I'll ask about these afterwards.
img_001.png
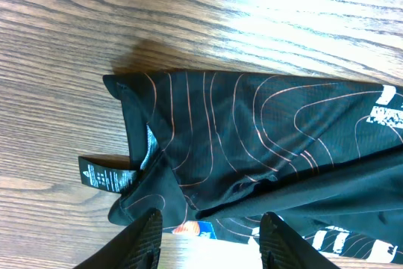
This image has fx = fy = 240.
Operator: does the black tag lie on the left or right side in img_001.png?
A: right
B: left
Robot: B
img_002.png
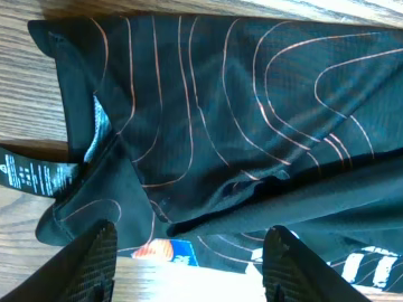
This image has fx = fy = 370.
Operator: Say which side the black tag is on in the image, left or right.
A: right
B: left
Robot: B
